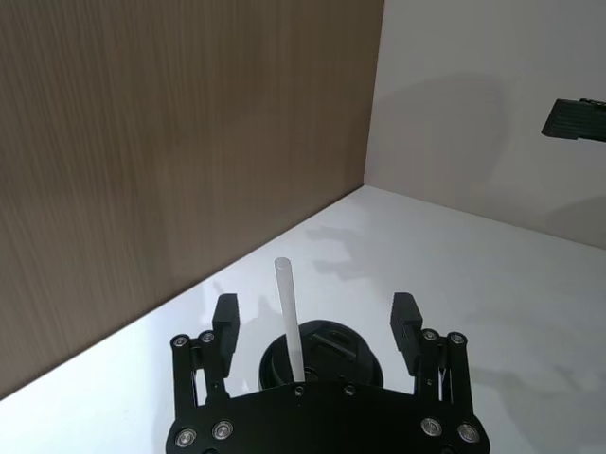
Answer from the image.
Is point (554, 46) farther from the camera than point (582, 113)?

Yes

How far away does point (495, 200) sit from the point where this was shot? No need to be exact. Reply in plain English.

Maybe 28 inches.

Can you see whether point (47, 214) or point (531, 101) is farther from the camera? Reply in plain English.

Point (531, 101) is further.

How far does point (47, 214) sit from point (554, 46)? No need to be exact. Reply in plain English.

Looks like 28 inches.

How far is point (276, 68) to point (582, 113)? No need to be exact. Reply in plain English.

roughly 16 inches

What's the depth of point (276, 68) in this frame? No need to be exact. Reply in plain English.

Roughly 20 inches.

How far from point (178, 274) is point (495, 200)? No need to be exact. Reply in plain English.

Just about 23 inches.

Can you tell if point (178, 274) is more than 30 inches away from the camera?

No

